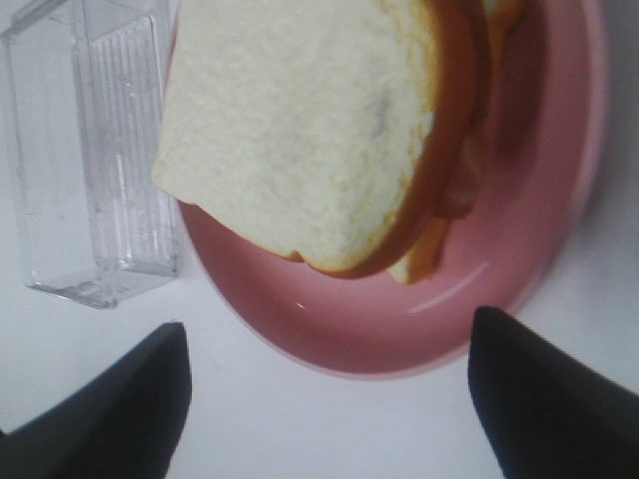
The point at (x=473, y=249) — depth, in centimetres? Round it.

Its depth is about 19 centimetres.

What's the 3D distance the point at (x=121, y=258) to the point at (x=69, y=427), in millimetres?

Close to 322 millimetres.

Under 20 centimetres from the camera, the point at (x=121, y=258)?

nope

